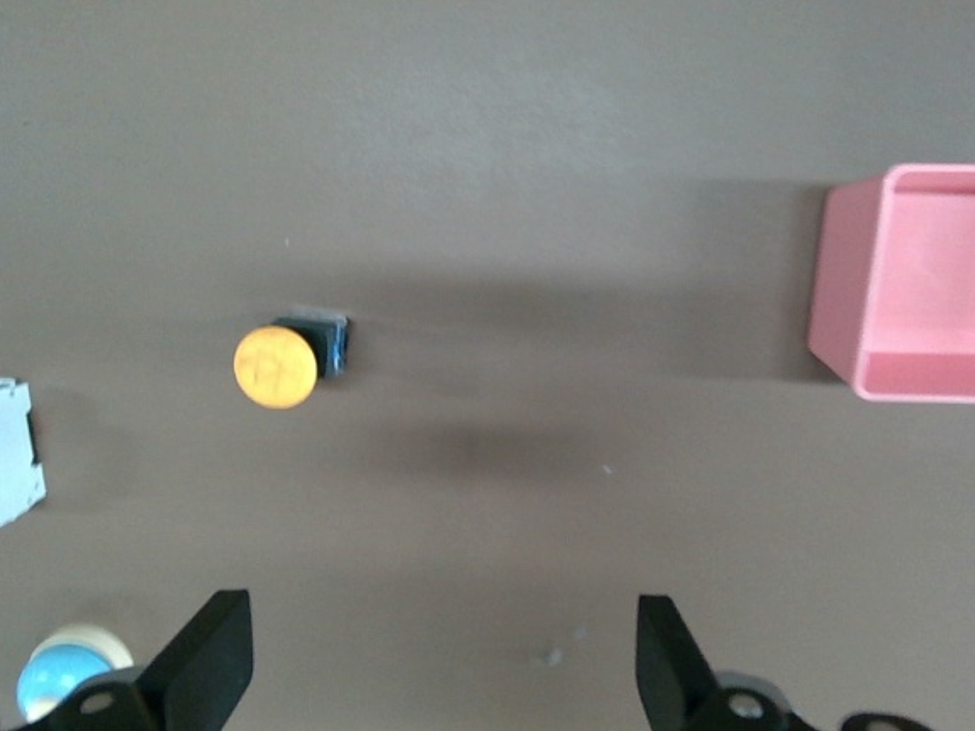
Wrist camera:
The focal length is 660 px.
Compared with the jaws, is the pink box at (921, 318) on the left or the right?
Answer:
right
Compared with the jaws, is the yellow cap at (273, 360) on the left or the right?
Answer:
left
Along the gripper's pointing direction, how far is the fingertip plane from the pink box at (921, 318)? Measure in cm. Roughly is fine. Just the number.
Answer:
21
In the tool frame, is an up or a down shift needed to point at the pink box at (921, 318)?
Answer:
up
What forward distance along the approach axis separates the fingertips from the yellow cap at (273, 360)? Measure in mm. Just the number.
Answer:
146
